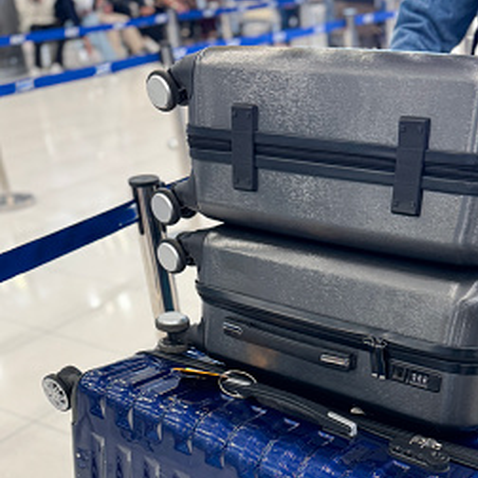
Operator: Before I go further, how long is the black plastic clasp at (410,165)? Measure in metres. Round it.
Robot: It comes to about 0.13 m.
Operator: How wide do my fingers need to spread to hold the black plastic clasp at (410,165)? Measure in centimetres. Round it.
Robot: My estimate is 4 cm.
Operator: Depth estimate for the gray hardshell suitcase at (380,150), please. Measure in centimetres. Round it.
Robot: 141 cm or so.
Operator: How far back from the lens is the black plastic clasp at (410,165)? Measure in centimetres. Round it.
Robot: About 137 cm.
